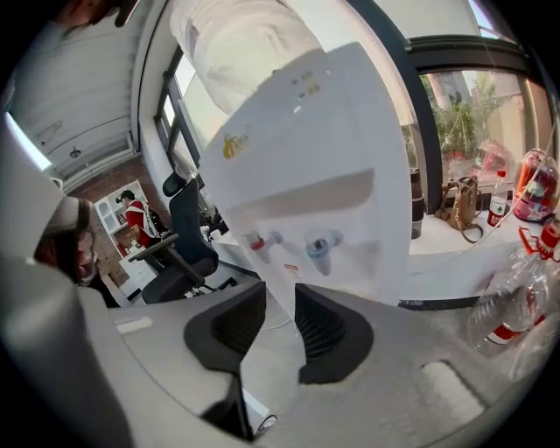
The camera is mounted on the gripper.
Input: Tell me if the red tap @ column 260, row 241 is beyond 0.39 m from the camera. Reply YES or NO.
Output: NO
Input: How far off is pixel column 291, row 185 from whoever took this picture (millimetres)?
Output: ~128 mm
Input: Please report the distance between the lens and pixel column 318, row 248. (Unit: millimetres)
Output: ~141 mm
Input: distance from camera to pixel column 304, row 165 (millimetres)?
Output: ~110 mm
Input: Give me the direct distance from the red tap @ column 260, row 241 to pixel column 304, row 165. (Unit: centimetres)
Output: ~14.1 cm
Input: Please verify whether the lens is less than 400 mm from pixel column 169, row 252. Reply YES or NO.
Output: NO
